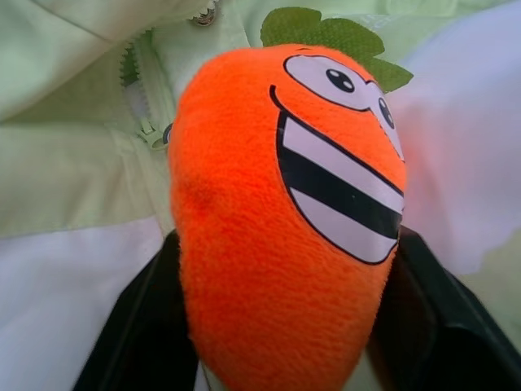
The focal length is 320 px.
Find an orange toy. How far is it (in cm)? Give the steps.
Location: (288, 169)
Edge pixels: (175, 217), (400, 217)
Span in the image = 400 - 175 = 225 px
Actual span ≈ 4.8 cm
Depth = focal length × actual span / span in the image = 320 × 4.8 / 225 = 6.8 cm
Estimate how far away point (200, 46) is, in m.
0.143
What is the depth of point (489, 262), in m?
0.079
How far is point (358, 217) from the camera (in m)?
0.065
